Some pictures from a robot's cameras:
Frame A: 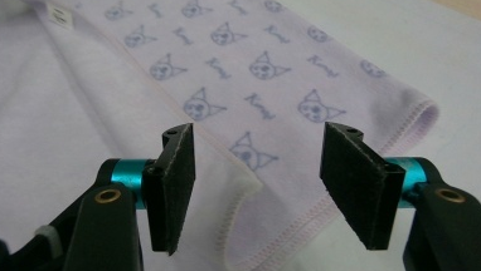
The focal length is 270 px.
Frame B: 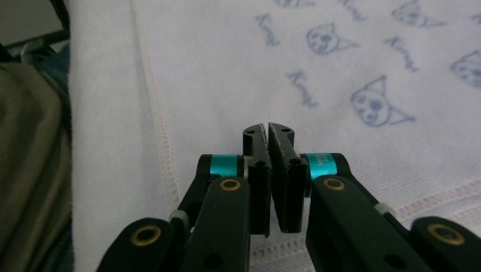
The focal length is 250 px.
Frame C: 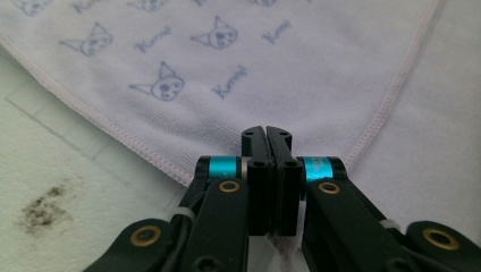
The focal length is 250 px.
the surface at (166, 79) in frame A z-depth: 21.8cm
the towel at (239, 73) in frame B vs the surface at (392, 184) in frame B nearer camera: the surface at (392, 184) in frame B
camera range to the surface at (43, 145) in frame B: 21.9cm
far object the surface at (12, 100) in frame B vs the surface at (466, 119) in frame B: the surface at (12, 100) in frame B
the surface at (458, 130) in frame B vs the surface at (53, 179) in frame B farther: the surface at (53, 179) in frame B
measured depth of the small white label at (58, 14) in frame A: 27.9cm
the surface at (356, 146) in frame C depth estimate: 12.8cm
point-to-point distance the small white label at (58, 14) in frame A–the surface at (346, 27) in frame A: 28.9cm
